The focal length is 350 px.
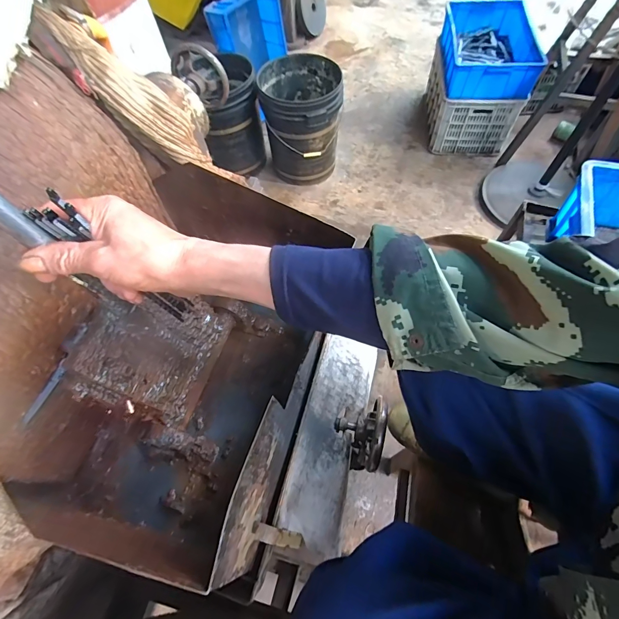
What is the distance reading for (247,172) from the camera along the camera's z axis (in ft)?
5.725

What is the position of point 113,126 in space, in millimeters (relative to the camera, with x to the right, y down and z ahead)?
(-245, -229, 434)

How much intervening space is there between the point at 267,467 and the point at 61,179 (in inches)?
14.84

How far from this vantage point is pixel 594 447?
29.8 centimetres

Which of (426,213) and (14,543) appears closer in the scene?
(14,543)

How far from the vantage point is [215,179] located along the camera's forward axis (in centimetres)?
45.3

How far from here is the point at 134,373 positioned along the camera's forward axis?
408 millimetres

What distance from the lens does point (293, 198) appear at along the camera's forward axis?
1.732 metres

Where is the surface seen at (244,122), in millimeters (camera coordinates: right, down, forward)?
(-298, -855, 1590)

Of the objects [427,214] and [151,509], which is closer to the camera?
[151,509]

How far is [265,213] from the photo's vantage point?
0.465m

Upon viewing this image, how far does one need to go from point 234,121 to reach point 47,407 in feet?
4.912

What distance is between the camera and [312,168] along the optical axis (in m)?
1.693

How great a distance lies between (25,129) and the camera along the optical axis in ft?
1.137

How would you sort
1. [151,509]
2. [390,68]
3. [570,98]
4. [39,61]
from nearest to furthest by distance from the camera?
1. [39,61]
2. [151,509]
3. [570,98]
4. [390,68]

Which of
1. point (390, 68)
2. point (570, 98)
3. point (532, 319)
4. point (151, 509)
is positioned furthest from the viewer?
point (390, 68)

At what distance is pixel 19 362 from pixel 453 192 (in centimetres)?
179.8

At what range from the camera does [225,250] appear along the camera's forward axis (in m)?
0.275

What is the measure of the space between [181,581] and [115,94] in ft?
1.679

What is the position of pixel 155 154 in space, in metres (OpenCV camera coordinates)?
(-0.217, -0.219, 0.492)

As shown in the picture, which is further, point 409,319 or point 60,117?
point 60,117

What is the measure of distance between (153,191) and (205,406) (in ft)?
1.066

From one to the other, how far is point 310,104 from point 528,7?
1326 mm
